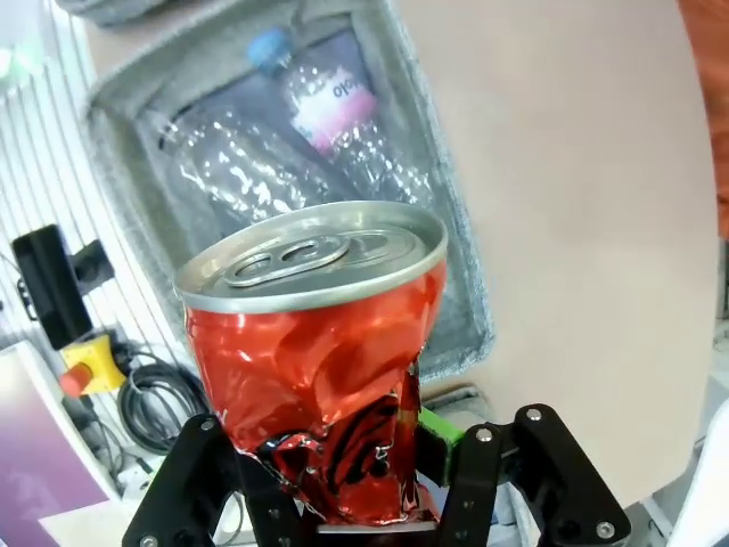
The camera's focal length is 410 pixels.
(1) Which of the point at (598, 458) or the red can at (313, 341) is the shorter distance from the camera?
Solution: red can at (313, 341)
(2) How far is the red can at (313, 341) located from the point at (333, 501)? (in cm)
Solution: 4.0
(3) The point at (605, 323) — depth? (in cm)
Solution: 38.7
